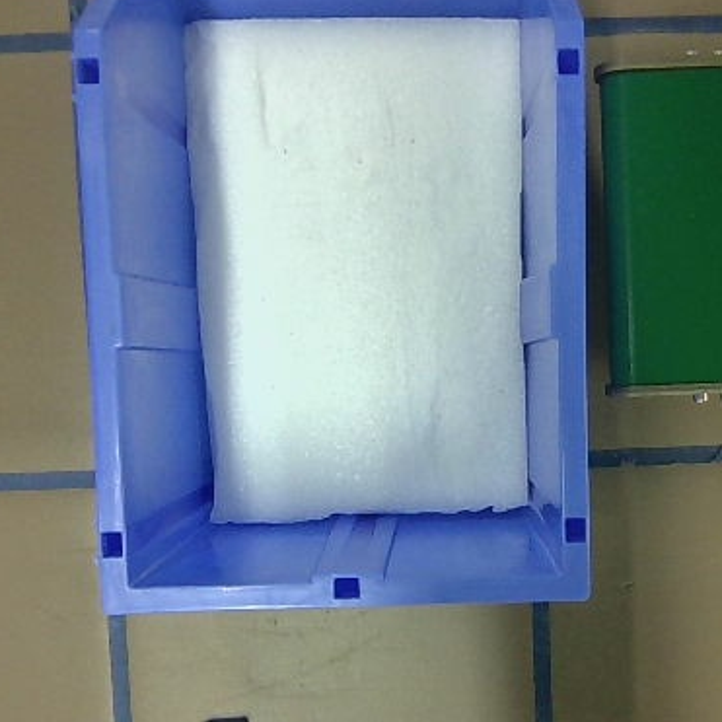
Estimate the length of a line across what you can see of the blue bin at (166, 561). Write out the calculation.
Actual size ≈ 20.2 cm
Opposite edges: (86, 278), (582, 274)
Apparent size = √((582 − 86)² + (278 − 274)²) = 496 px
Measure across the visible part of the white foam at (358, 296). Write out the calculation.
Actual size ≈ 25.4 cm
Opposite edges: (351, 19), (364, 510)
Apparent size = √((364 − 351)² + (510 − 19)²) = 491 px
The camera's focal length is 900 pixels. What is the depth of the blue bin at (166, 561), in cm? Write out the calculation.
Distance = focal length × actual size ÷ apparent size = 900 × 20.2 ÷ 496 = 36.7 cm
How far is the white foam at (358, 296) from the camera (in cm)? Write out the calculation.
Distance = focal length × actual size ÷ apparent size = 900 × 25.4 ÷ 491 = 46.6 cm
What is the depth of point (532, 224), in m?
0.44
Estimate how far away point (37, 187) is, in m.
0.49
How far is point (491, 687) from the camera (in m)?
0.52
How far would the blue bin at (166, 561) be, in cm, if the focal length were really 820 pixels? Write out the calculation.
Distance = focal length × actual size ÷ apparent size = 820 × 20.2 ÷ 496 = 33.4 cm
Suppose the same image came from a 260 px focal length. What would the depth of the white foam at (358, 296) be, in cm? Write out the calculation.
Distance = focal length × actual size ÷ apparent size = 260 × 25.4 ÷ 491 = 13.5 cm
